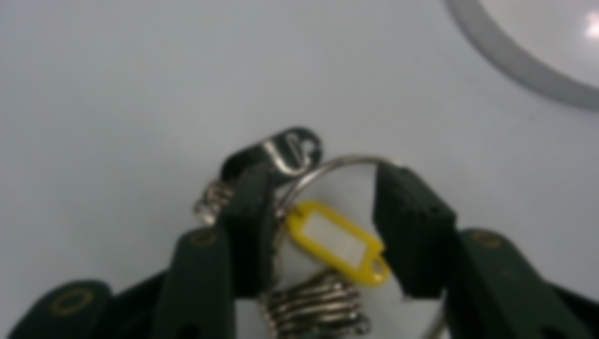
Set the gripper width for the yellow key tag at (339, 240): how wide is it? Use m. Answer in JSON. {"value_m": 0.021}
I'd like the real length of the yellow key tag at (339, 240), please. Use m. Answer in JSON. {"value_m": 0.050}
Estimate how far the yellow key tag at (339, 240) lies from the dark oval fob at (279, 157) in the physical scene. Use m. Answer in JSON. {"value_m": 0.046}
